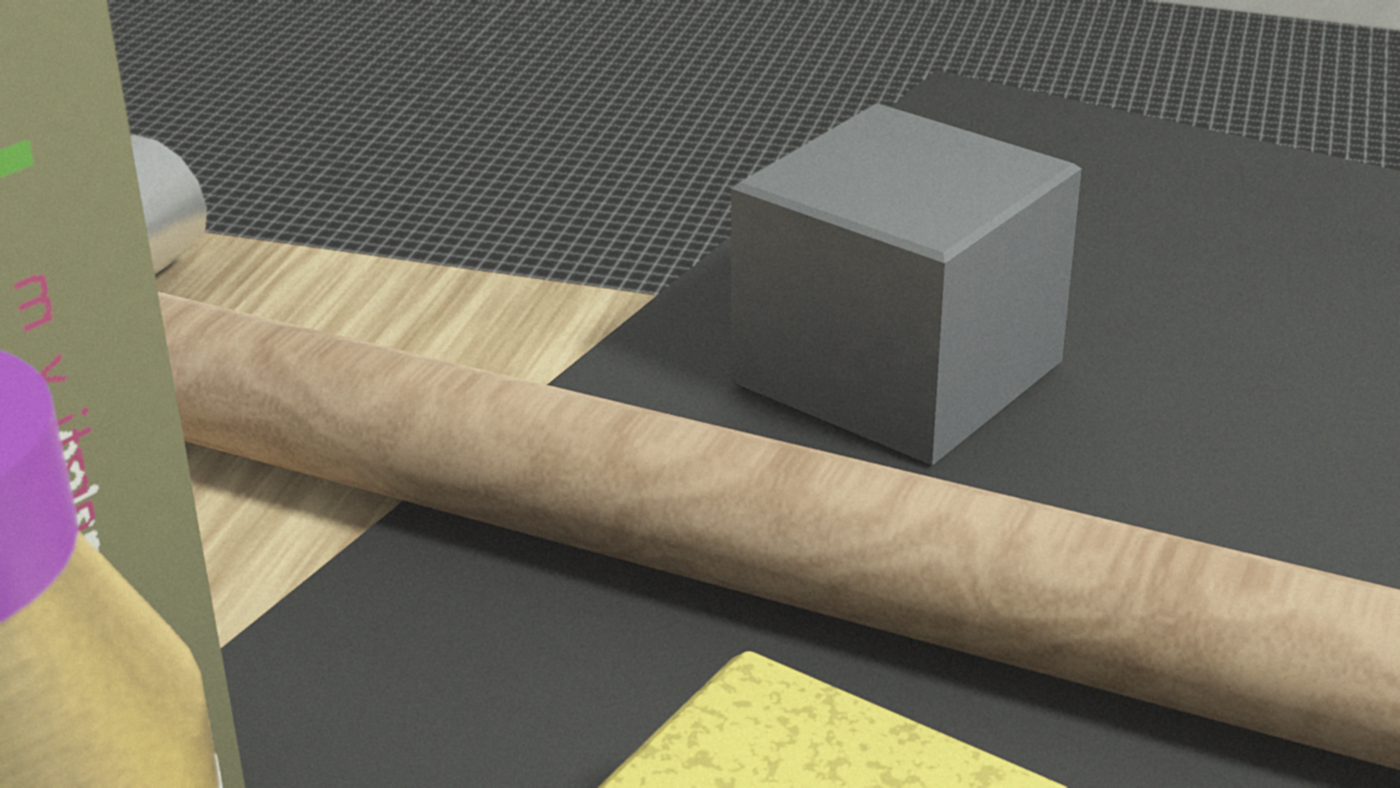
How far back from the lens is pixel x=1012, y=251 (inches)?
around 14.0 inches

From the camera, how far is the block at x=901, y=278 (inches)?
around 13.6 inches

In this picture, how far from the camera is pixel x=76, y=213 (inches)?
around 9.2 inches

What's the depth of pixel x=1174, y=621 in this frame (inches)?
around 11.4 inches

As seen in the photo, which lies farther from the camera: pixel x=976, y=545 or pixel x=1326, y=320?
pixel x=1326, y=320

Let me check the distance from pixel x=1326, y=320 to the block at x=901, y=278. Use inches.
around 4.2 inches

